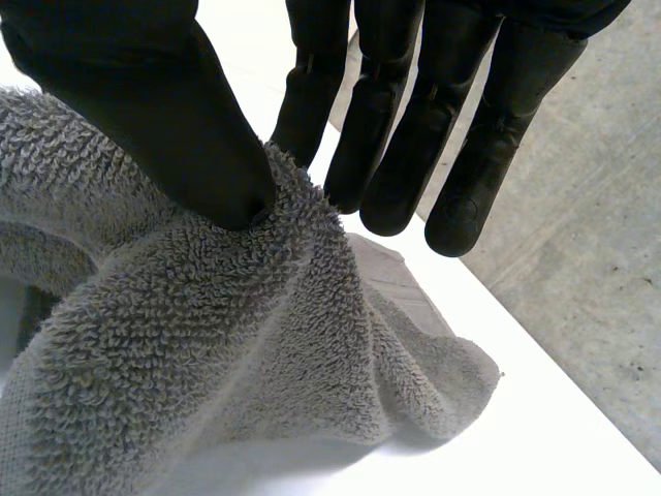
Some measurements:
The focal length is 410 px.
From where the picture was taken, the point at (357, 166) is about 0.145 meters away.
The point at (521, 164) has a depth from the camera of 0.647 meters.
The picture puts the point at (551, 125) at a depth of 0.620 meters.
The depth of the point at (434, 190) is 0.743 meters.
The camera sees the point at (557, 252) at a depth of 0.609 meters.
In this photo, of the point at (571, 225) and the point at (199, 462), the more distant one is the point at (571, 225).
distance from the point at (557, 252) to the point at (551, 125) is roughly 0.195 meters
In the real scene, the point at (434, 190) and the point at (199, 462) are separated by 0.639 meters, point to point.
